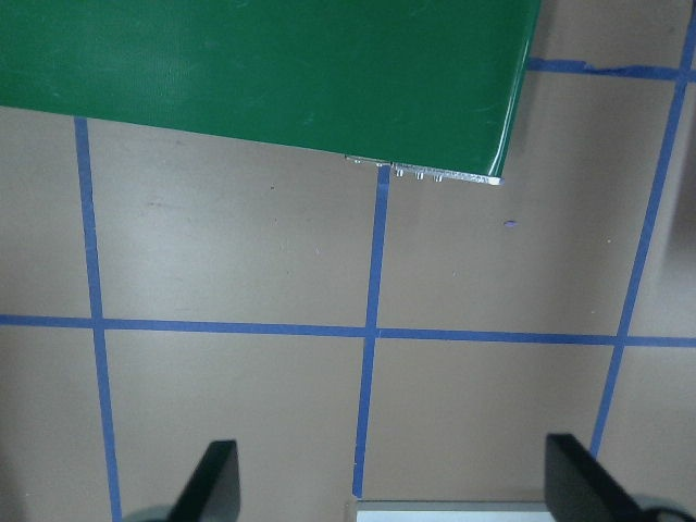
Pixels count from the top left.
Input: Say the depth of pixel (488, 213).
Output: 17.2 inches.
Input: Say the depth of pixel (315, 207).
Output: 16.9 inches.
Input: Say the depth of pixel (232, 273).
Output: 17.4 inches.
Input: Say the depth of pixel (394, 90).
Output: 13.2 inches.
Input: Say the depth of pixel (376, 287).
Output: 17.8 inches.
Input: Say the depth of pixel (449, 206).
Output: 17.1 inches.
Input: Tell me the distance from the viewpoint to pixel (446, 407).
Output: 19.4 inches.
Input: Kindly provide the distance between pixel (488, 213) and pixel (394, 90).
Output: 6.1 inches.
